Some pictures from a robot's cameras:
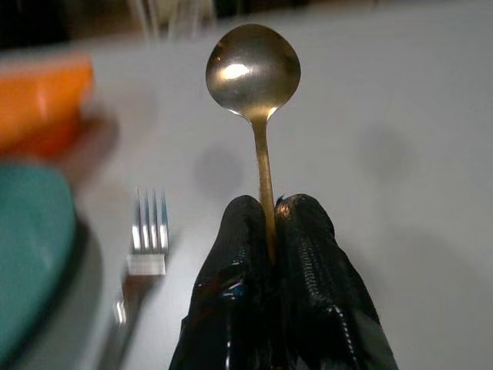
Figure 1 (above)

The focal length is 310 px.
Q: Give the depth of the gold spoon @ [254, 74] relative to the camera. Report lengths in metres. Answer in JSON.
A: {"result_m": 0.13}
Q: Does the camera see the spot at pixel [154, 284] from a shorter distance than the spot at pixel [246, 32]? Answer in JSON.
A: {"result": false}
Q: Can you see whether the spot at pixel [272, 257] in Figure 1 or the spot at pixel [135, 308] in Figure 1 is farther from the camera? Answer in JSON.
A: {"result": "spot at pixel [135, 308] in Figure 1"}
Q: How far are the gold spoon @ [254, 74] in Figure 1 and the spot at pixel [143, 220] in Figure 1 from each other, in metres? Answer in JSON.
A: {"result_m": 0.12}
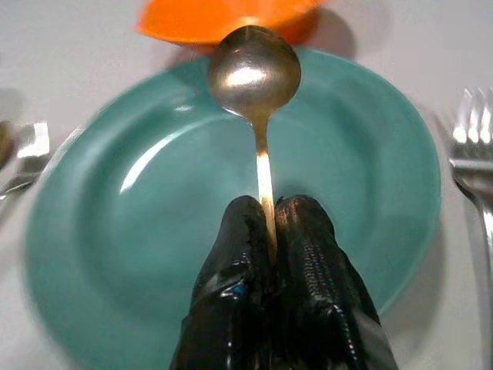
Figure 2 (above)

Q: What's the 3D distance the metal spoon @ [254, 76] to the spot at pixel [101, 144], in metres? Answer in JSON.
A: {"result_m": 0.14}
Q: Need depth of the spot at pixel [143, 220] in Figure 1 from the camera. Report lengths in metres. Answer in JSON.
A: {"result_m": 0.20}
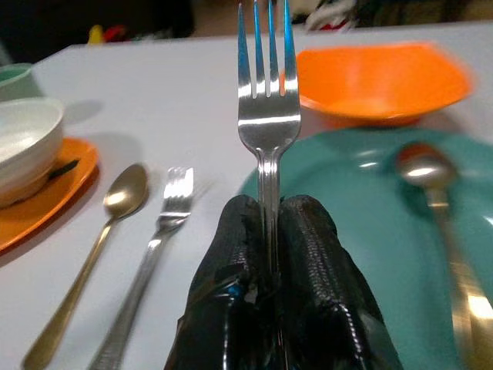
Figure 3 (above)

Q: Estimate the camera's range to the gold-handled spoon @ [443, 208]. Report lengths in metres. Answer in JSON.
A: {"result_m": 0.22}
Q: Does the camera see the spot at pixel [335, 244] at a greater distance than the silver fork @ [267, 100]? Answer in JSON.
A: {"result": false}
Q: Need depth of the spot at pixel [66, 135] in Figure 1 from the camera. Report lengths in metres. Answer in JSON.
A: {"result_m": 0.29}
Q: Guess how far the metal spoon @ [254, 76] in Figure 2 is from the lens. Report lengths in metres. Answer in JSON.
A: {"result_m": 0.13}
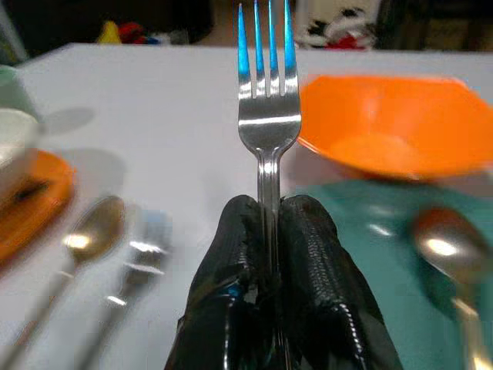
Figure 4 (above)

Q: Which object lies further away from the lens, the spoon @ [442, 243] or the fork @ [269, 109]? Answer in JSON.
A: {"result": "spoon"}
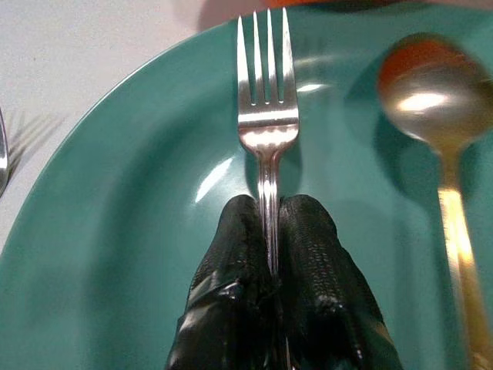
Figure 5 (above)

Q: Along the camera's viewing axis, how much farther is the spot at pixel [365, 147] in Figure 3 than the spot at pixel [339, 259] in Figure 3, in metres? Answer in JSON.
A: {"result_m": 0.21}
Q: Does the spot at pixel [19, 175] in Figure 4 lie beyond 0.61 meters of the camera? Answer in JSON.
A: {"result": false}
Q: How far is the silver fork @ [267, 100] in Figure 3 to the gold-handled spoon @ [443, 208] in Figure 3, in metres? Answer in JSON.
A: {"result_m": 0.17}
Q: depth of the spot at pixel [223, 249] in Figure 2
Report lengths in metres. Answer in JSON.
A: {"result_m": 0.07}
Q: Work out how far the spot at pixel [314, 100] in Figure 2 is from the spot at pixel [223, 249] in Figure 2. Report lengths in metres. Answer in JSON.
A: {"result_m": 0.15}
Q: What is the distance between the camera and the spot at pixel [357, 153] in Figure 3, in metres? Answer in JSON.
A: {"result_m": 0.27}
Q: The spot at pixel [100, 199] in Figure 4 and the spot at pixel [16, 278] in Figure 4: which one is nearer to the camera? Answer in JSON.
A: {"result": "spot at pixel [16, 278] in Figure 4"}
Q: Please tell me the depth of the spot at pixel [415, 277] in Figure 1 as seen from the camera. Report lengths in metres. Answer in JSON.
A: {"result_m": 0.15}
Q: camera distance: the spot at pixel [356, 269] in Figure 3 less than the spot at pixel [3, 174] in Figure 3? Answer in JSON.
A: {"result": true}
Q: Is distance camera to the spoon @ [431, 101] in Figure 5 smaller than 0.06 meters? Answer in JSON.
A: {"result": false}
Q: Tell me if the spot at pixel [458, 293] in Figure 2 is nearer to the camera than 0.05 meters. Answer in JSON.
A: {"result": false}
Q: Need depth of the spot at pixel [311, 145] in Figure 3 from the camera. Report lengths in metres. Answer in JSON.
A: {"result_m": 0.27}
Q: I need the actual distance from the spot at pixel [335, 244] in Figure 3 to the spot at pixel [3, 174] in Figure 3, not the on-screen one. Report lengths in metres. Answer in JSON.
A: {"result_m": 0.30}
